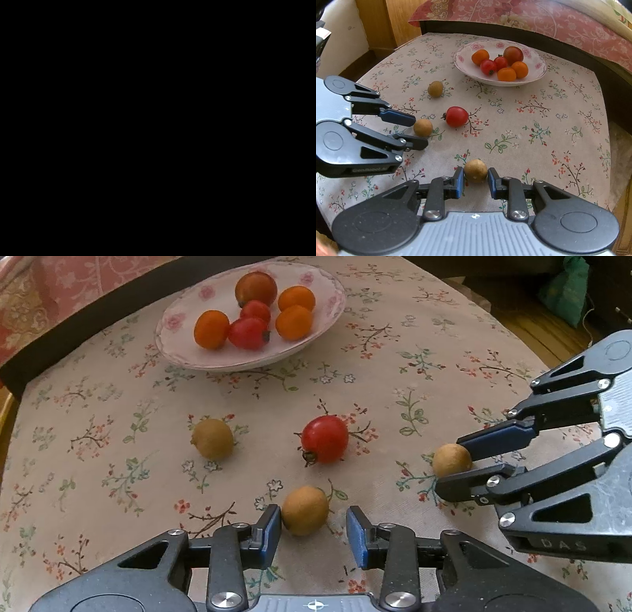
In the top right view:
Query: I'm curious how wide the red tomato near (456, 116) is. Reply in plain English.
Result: Measured across, the red tomato near (456, 116) comes to 3.1 cm.
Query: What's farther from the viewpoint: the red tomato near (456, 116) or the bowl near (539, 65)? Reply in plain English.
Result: As for the red tomato near (456, 116) and the bowl near (539, 65), the farther away is the bowl.
